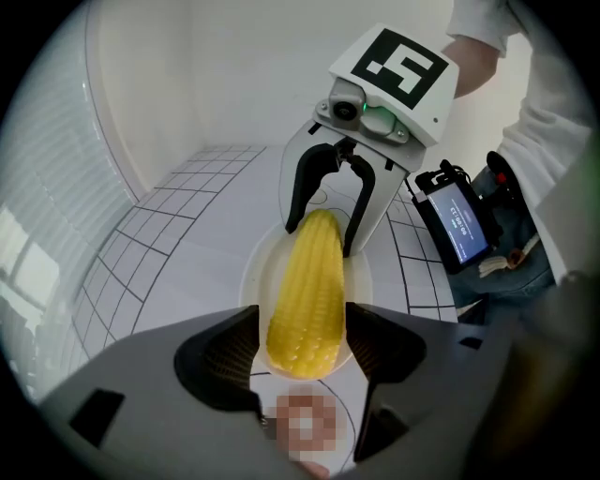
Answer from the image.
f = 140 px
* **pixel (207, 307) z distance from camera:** 115mm
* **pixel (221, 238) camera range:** 166mm
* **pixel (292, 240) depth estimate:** 160mm
